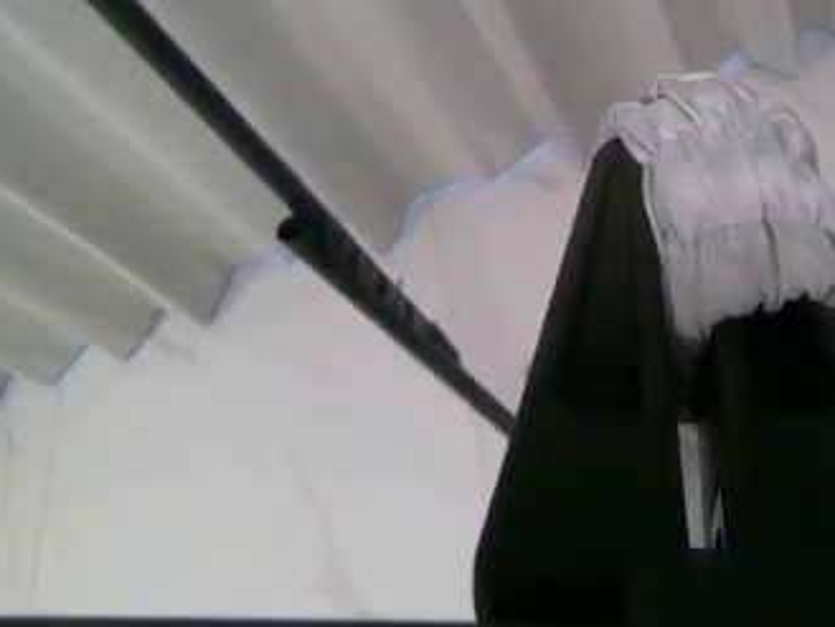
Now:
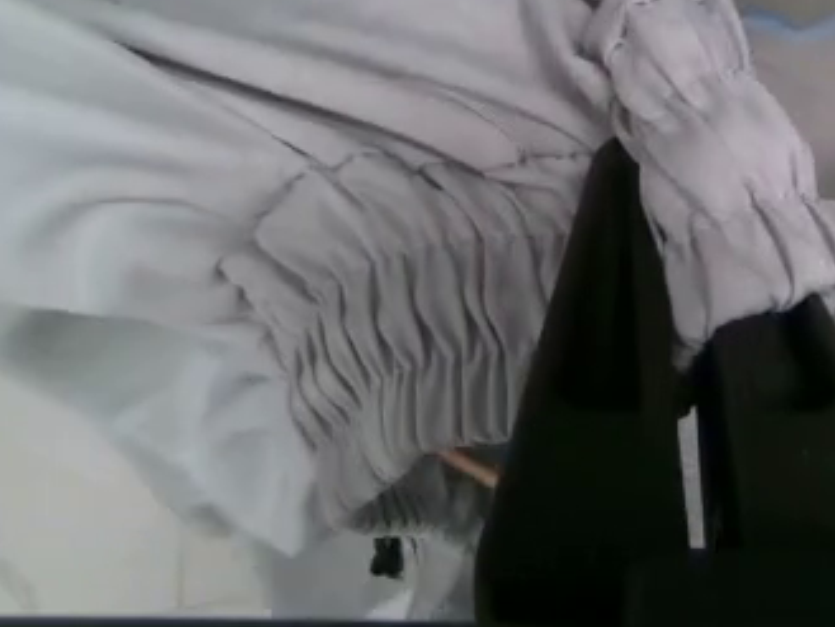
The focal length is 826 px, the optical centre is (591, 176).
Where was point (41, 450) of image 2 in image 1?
[374, 523]
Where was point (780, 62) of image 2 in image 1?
out of view
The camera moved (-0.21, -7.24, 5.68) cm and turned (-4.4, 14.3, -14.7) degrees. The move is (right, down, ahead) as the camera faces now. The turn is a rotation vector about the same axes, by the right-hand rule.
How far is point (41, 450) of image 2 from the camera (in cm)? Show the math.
Same point in image 1: (374, 523)
Lens distortion: too large to triangulate
Depth by eye ≈ 110.5 cm
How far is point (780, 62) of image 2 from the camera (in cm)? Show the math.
Same point in image 1: out of view, so can't triangulate
Depth by eye ≈ 157.8 cm
